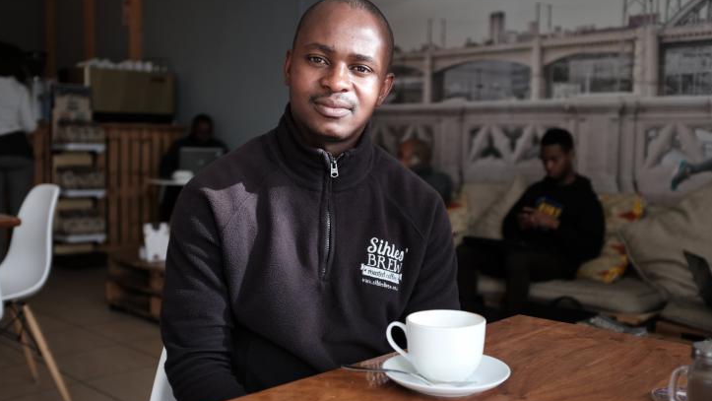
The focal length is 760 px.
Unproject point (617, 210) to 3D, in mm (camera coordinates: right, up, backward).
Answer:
(1474, -55, -4261)

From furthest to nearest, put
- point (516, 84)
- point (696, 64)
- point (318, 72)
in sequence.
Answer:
1. point (516, 84)
2. point (696, 64)
3. point (318, 72)

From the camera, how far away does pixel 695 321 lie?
343 centimetres

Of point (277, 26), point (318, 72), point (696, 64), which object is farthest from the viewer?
point (277, 26)

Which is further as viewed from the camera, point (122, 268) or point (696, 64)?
point (122, 268)

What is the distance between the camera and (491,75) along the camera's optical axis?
523 centimetres

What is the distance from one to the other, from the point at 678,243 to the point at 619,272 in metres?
0.38

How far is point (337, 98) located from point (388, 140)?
4622 mm

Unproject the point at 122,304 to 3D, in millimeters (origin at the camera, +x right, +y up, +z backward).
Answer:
(-1536, -687, -4973)

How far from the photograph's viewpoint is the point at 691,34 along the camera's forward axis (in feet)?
13.9

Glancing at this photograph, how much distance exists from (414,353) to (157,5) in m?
7.30

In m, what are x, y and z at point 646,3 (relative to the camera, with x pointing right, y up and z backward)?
(1.69, 1.14, -4.39)

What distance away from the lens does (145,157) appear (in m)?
7.20

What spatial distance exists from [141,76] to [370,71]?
20.7 feet

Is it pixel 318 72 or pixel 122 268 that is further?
pixel 122 268

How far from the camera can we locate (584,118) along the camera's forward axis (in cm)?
473

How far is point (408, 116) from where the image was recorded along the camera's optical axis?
5.77 m

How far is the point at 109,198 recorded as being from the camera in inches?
275

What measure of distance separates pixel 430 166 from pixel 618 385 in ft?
14.4

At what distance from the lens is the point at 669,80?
435cm

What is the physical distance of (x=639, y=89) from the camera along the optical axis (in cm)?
447

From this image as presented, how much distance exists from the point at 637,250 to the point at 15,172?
4.24 meters

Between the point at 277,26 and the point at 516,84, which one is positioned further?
the point at 277,26
